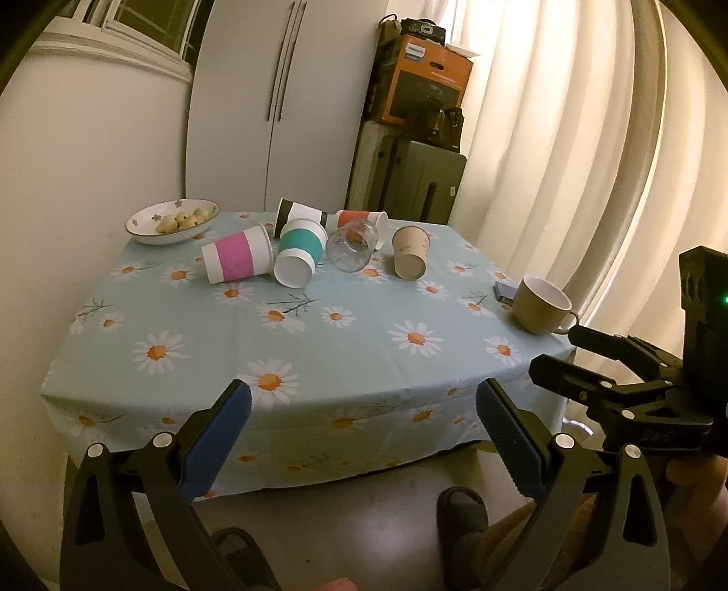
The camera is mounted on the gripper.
open gripper how much for the tan paper cup @ column 410, row 241? (Unit: mm) Answer in a sentence. That'd be about 54 millimetres.
Looking at the teal-banded cup @ column 301, row 245, how wide is it? (Unit: mm) Answer in a sentence. That'd be about 59 millimetres.
Which sits in front relative to the camera, the tan mug @ column 542, row 306 or the tan paper cup @ column 410, row 241? Answer in a sentence. The tan mug is closer.
